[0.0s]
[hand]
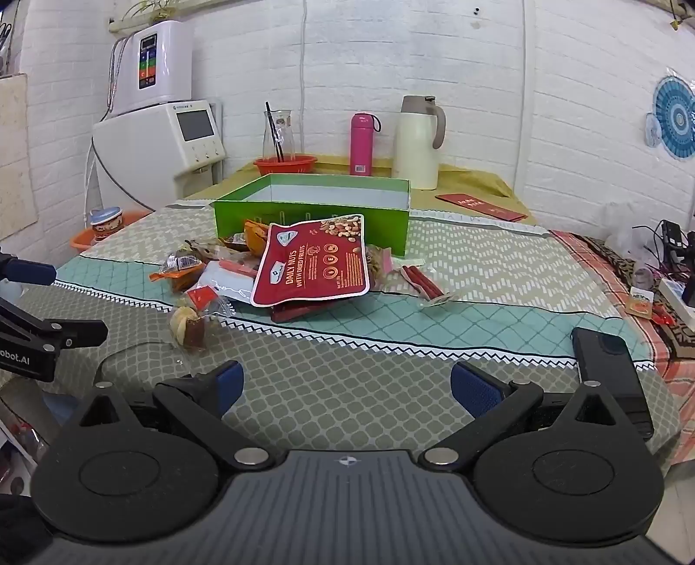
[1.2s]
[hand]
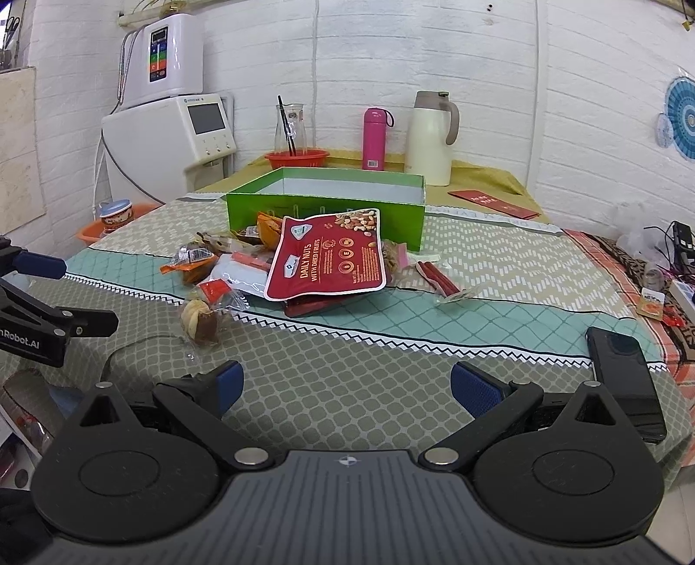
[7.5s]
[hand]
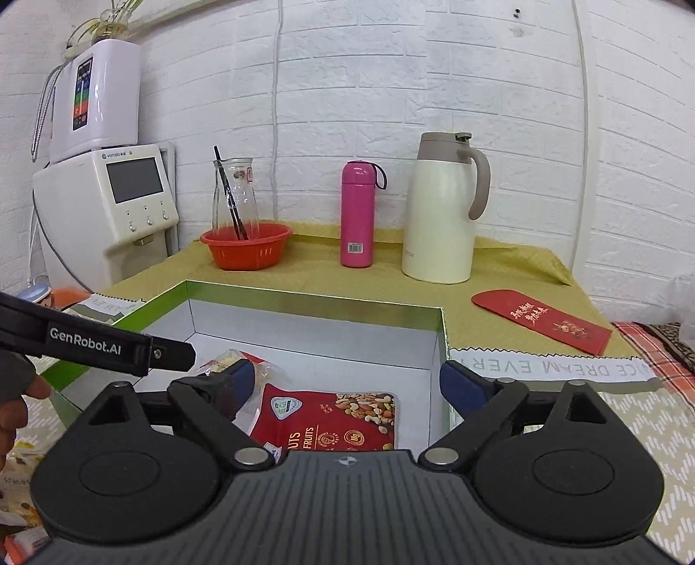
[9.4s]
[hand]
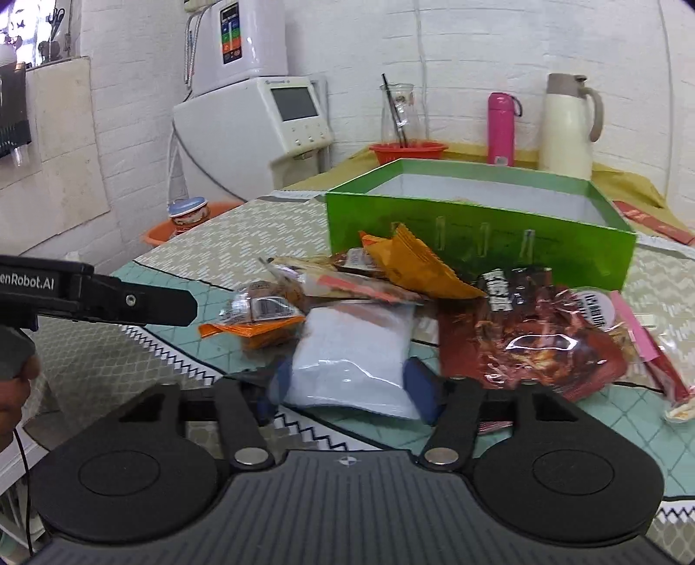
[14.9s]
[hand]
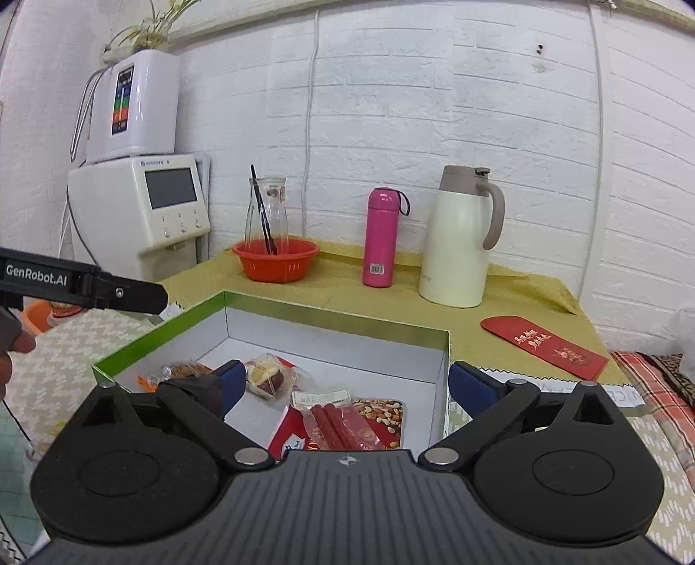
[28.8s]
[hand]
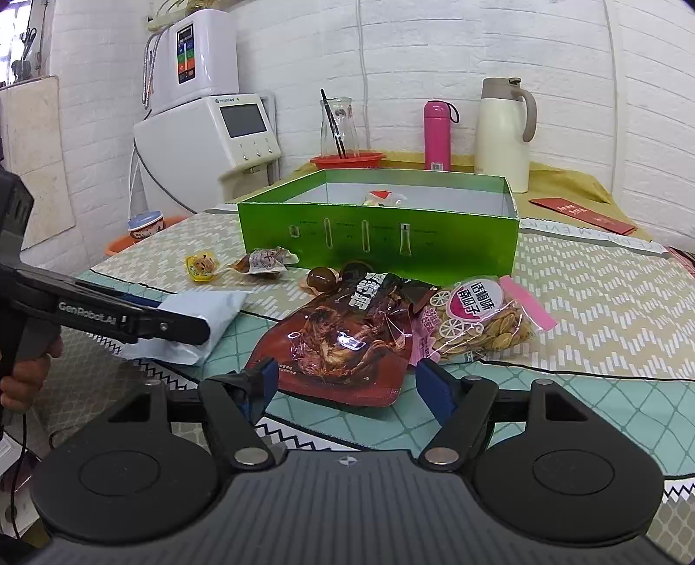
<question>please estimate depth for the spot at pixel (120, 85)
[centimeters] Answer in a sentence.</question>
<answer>As far as I can tell, the spot at pixel (120, 85) is 76.7 cm from the camera.</answer>
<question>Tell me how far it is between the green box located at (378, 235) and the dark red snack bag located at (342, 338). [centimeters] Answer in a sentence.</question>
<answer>The 3D distance between the green box located at (378, 235) and the dark red snack bag located at (342, 338) comes to 11.6 cm.</answer>
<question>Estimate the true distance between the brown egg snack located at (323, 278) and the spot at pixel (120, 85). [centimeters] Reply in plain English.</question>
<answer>Straight-line distance, the brown egg snack located at (323, 278) to the spot at pixel (120, 85): 115.8 cm.</answer>
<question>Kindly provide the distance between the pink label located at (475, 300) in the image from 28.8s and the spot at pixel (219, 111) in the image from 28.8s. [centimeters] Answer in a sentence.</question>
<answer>The vector from the pink label located at (475, 300) in the image from 28.8s to the spot at pixel (219, 111) in the image from 28.8s has a length of 80.1 cm.</answer>
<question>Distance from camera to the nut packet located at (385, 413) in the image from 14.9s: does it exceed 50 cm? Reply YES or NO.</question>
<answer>NO.</answer>
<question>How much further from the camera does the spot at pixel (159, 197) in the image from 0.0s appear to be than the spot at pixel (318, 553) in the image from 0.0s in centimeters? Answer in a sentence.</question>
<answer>The front-to-back separation from the spot at pixel (318, 553) in the image from 0.0s back to the spot at pixel (159, 197) in the image from 0.0s is 82.9 cm.</answer>
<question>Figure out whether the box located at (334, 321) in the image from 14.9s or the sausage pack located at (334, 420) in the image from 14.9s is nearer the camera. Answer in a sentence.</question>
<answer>Between the box located at (334, 321) in the image from 14.9s and the sausage pack located at (334, 420) in the image from 14.9s, the nearer to the camera turns out to be the sausage pack.</answer>
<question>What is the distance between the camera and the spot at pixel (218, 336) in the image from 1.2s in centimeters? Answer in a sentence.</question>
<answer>The scene depth at the spot at pixel (218, 336) in the image from 1.2s is 26.5 cm.</answer>
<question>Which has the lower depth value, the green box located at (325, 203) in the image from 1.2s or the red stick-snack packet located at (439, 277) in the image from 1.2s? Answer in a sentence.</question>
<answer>Of the green box located at (325, 203) in the image from 1.2s and the red stick-snack packet located at (439, 277) in the image from 1.2s, the shallower in depth is the red stick-snack packet.</answer>
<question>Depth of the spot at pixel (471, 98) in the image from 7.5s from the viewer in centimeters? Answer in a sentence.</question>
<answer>The spot at pixel (471, 98) in the image from 7.5s is at a depth of 53.1 cm.</answer>
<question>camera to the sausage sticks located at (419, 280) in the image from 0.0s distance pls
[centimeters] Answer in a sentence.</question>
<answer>The picture puts the sausage sticks located at (419, 280) in the image from 0.0s at a depth of 36.2 cm.</answer>
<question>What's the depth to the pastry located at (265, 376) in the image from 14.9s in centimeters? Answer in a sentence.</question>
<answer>Measured from the camera, the pastry located at (265, 376) in the image from 14.9s is 29.6 cm away.</answer>
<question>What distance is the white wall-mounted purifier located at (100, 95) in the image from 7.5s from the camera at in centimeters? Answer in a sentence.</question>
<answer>The white wall-mounted purifier located at (100, 95) in the image from 7.5s lies at roughly 47.3 cm from the camera.</answer>
